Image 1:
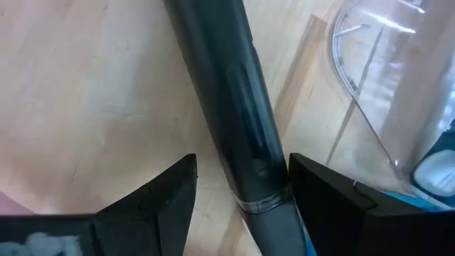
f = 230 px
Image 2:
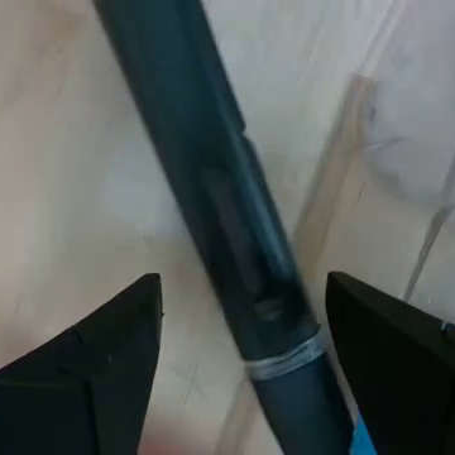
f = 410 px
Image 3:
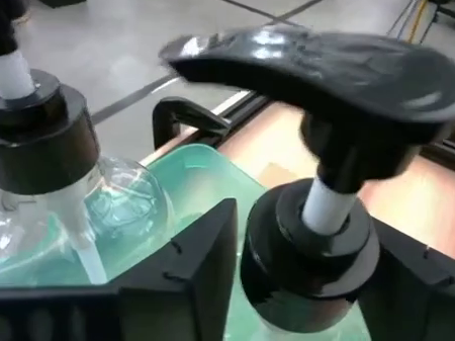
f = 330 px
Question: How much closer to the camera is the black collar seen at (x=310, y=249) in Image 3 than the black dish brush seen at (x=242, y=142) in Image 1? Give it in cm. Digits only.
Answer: 3.0

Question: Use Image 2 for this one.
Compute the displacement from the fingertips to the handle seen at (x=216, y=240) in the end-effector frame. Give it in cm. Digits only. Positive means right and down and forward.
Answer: (-1.0, -0.8, 2.0)

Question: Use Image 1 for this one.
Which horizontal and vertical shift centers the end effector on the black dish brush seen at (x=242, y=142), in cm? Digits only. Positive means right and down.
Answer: (-0.4, -1.4)

